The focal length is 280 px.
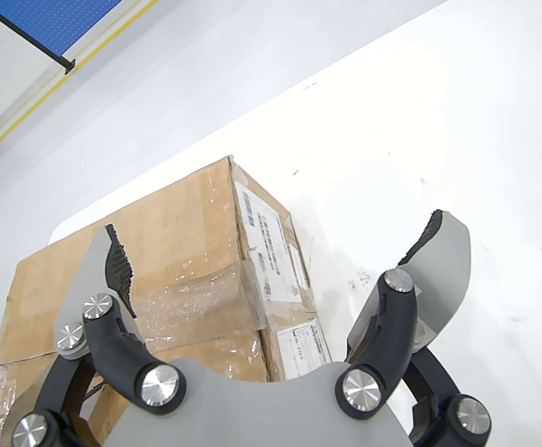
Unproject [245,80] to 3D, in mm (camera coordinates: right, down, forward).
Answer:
(-157, -764, 1415)

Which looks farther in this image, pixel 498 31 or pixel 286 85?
pixel 286 85

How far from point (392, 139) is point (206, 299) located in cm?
29.4

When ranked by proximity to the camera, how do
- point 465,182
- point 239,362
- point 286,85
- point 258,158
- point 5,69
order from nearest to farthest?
point 239,362
point 465,182
point 258,158
point 286,85
point 5,69

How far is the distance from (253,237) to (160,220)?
0.091 meters

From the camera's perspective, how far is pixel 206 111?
4.825 feet

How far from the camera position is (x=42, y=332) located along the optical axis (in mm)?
271

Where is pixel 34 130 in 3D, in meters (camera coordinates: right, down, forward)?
(-2.170, -0.835, 2.362)

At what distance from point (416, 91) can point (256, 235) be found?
300 millimetres

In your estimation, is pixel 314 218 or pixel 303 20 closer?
pixel 314 218

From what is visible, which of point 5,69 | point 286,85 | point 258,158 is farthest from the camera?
point 5,69

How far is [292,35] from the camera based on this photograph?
1364 mm

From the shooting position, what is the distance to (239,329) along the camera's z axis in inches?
7.25

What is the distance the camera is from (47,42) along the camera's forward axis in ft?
7.272

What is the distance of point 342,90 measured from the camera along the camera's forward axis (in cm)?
39.1

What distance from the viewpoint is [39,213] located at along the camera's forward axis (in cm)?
193.2

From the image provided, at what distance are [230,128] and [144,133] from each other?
1450mm

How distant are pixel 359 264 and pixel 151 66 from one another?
212.4cm

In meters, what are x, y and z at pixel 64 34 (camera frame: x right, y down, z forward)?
(-1.852, -1.667, 2.196)

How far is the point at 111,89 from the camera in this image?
197.3 cm

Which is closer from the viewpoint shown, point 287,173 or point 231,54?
point 287,173

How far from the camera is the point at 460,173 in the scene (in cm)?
29.9

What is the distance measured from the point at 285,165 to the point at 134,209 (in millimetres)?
212
